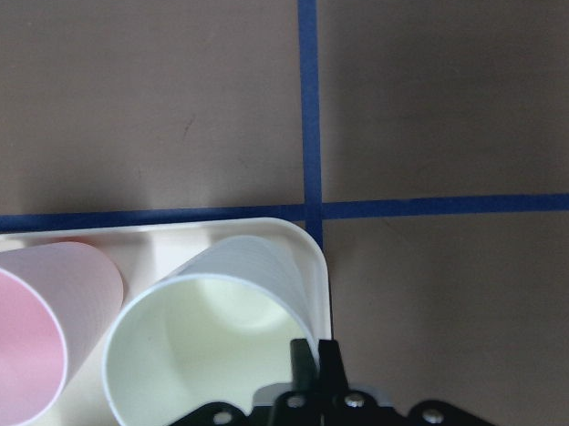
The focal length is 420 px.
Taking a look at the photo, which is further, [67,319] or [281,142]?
[281,142]

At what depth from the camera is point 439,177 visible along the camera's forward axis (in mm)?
238

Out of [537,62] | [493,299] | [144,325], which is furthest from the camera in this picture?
[493,299]

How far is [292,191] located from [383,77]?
80 mm

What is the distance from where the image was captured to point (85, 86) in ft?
0.78

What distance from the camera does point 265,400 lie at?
0.12 metres

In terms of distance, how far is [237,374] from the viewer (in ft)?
0.65

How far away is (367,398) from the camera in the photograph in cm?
11.3

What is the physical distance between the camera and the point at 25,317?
0.24 meters

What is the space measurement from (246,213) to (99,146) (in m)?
0.09

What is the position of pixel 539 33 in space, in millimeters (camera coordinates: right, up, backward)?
(136, 96, -223)

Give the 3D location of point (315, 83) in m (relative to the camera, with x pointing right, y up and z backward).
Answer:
(0.017, 0.071, -0.232)

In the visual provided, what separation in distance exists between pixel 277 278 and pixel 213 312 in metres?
0.07

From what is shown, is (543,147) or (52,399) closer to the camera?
(52,399)

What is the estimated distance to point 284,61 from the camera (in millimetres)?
231

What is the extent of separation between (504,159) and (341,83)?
0.330 ft

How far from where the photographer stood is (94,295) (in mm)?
209

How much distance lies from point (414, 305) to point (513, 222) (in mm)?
74

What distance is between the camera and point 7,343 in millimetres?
221

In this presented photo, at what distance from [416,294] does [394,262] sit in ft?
0.08

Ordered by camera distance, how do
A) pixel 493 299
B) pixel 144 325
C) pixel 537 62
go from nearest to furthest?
1. pixel 144 325
2. pixel 537 62
3. pixel 493 299

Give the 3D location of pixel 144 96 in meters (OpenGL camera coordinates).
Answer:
(-0.078, 0.065, -0.237)
